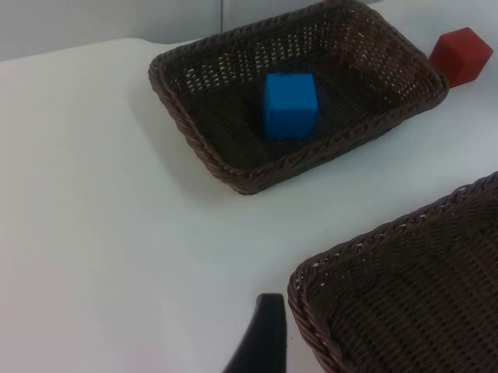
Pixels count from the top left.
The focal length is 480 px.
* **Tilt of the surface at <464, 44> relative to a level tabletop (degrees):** 1°
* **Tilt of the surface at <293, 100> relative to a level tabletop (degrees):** 2°
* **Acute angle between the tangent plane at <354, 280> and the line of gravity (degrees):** 19°
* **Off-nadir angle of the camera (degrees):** 35°
